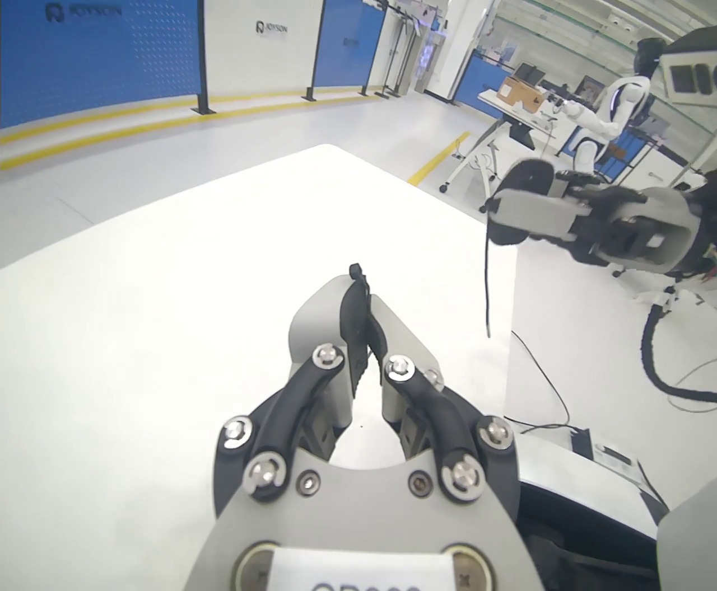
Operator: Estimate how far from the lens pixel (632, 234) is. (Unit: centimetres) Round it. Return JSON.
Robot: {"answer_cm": 14}
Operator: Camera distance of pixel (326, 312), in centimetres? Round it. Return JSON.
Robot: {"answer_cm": 10}
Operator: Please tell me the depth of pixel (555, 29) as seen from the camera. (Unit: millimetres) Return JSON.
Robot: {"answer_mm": 4116}
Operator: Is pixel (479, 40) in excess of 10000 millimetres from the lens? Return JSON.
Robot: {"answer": false}
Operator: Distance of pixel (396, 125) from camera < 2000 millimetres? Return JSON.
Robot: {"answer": false}
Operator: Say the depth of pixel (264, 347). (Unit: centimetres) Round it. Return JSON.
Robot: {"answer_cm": 31}
